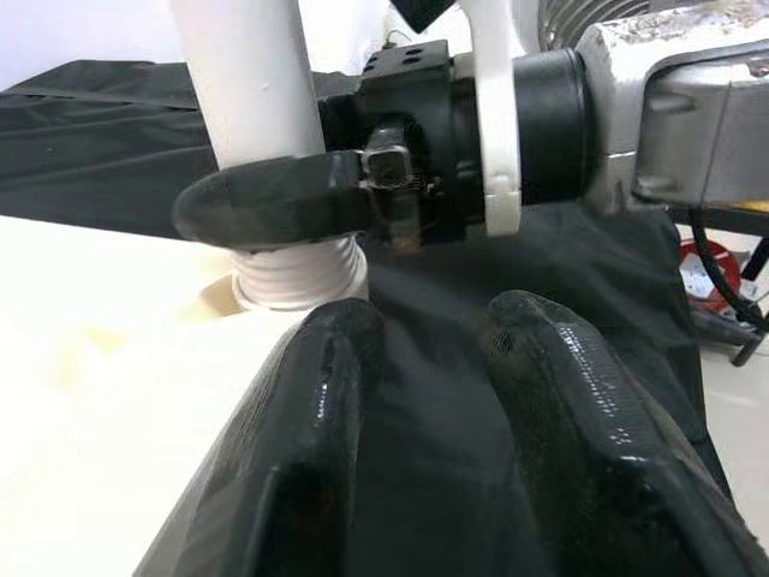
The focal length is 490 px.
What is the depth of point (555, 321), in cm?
7.6
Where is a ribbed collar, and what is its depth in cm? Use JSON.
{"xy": [294, 271], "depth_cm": 15.5}
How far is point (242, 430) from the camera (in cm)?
6.2
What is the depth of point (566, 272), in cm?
24.9
